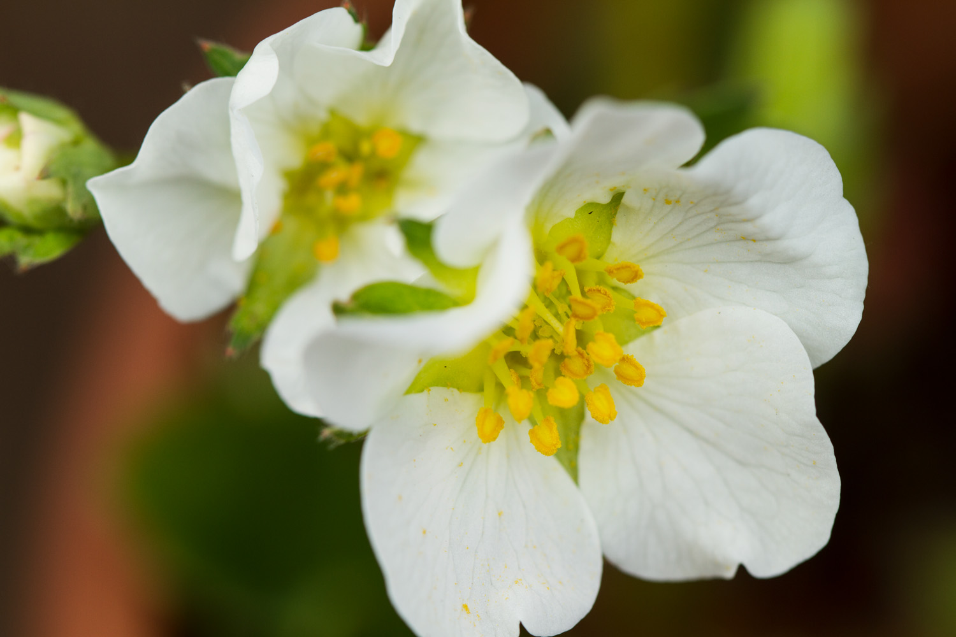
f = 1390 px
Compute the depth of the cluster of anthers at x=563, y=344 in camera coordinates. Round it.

It's 0.07m away.

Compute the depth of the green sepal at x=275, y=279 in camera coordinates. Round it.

It's 0.08m away.

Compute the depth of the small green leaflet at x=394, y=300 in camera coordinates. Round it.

It's 0.06m away.

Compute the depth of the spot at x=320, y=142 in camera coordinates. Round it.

It's 0.08m away.

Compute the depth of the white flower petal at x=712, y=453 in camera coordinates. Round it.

It's 0.07m away.

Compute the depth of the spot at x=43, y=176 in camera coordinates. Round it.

It's 0.07m away.

